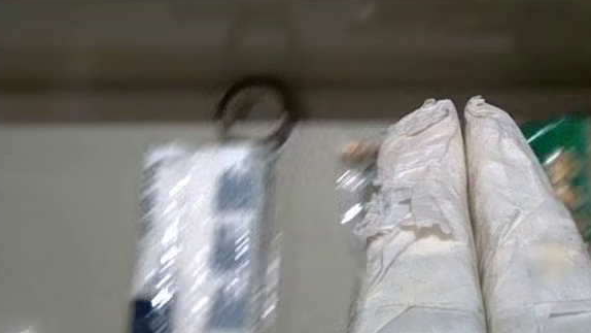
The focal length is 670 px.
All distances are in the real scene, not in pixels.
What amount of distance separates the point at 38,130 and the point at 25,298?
0.141 m

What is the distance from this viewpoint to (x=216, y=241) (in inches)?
19.43

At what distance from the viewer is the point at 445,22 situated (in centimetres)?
42.7

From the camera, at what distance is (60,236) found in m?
0.568

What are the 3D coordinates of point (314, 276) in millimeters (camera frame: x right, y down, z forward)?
(17, 85, 516)

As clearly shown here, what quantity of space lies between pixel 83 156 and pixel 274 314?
0.213 metres

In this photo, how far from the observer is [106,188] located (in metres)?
0.574

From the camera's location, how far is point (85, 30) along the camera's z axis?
1.588 ft

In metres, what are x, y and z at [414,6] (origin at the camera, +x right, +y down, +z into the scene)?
(0.076, -0.101, 0.412)

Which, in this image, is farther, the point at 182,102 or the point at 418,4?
the point at 182,102

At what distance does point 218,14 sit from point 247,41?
0.041 meters

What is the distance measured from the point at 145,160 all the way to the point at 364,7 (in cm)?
24.7

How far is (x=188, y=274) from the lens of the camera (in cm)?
48.9

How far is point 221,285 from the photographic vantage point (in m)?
0.483

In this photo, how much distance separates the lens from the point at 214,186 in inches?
20.02

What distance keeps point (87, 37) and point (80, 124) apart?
4.71 inches

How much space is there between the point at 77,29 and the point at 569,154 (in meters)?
0.358

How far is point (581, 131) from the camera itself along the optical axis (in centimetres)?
46.2

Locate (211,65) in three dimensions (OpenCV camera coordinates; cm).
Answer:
(-6.2, -7.8, 52.8)
